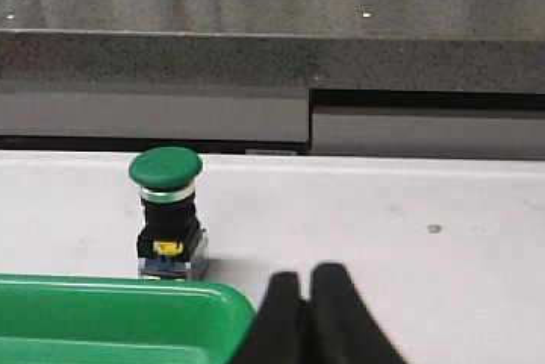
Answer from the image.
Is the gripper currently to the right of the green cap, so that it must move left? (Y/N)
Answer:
Y
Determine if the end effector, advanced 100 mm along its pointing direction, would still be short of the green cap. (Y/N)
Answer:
Y
